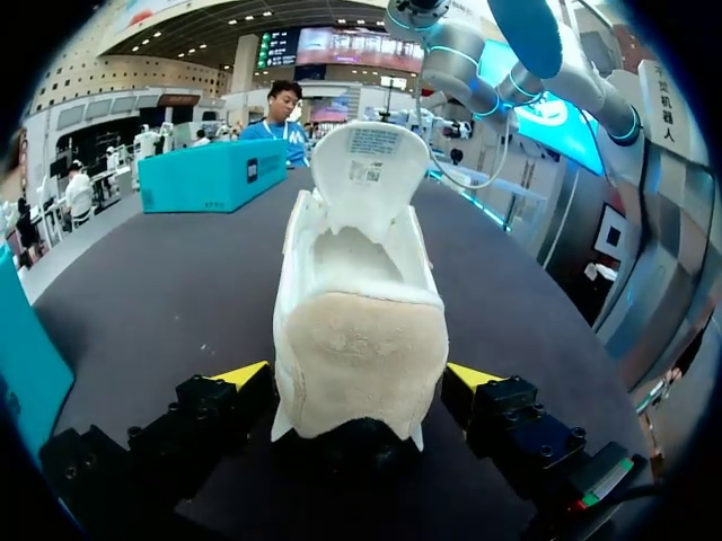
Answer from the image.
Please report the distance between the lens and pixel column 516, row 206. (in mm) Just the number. 2538
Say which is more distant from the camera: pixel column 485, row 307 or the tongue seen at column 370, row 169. pixel column 485, row 307
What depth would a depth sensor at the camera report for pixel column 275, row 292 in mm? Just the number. 240
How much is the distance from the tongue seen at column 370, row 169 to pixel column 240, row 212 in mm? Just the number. 375
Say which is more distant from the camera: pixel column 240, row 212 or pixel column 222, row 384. pixel column 240, row 212
